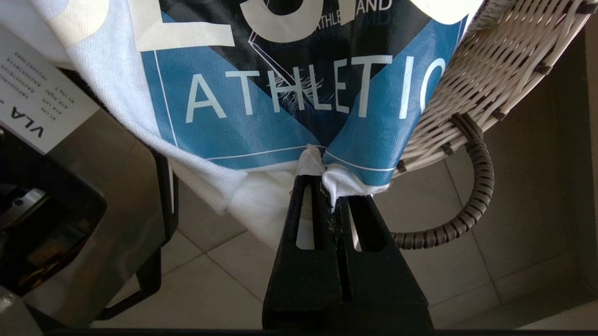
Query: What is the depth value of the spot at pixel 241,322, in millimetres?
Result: 870 mm
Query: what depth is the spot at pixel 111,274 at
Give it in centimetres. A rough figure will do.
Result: 38 cm
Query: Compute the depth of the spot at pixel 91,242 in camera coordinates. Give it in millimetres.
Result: 346 mm
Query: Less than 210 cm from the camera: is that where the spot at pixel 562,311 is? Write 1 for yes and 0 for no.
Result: 1
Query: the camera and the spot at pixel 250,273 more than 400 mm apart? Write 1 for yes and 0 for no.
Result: 1
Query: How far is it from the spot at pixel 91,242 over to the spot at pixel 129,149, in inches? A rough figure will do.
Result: 6 in
